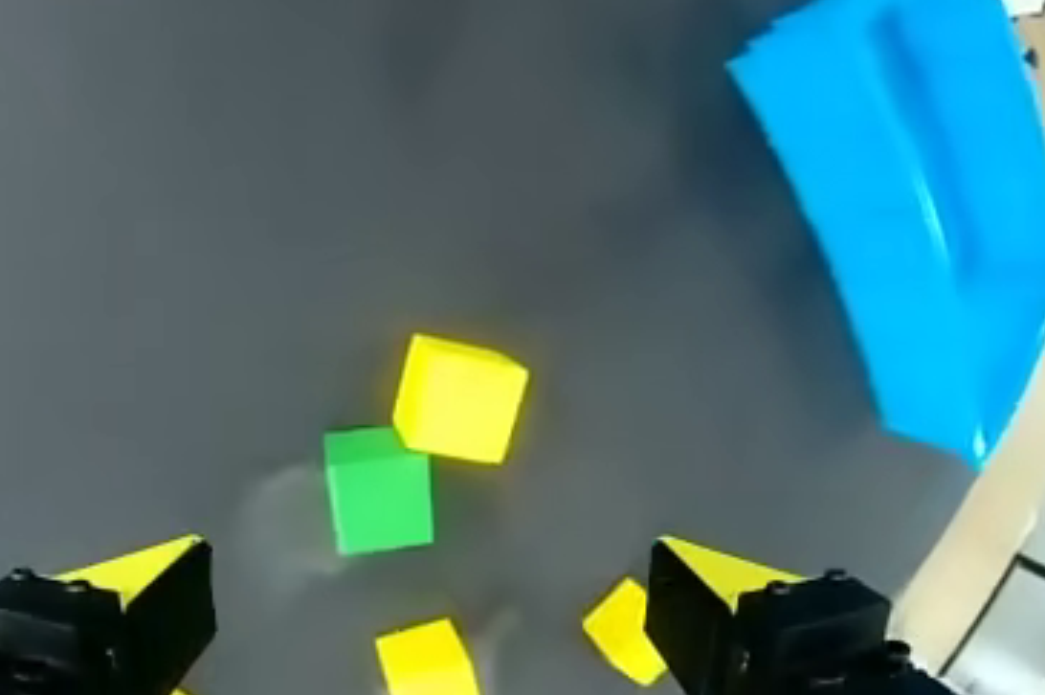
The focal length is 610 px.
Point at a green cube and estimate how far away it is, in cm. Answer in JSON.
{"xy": [380, 489], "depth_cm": 17.1}
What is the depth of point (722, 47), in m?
0.201
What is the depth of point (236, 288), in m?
0.179
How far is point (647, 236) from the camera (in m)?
0.206
